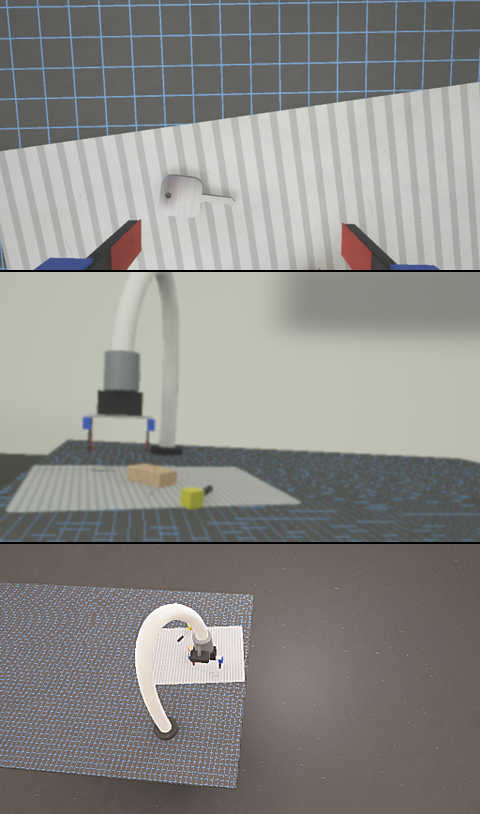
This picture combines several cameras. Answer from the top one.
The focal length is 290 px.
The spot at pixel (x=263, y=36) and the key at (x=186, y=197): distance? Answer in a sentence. distance from the spot at pixel (x=263, y=36) to the key at (x=186, y=197) is roughly 11.4 cm
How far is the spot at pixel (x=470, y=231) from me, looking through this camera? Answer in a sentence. In this image, the depth of the spot at pixel (x=470, y=231) is roughly 19.7 cm.
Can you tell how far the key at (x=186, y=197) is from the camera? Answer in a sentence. The key at (x=186, y=197) sits 18.7 cm from the camera.
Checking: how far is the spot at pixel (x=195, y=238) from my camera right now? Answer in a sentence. The spot at pixel (x=195, y=238) sits 19.3 cm from the camera.
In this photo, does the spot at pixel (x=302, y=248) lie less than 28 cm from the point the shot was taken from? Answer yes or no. yes
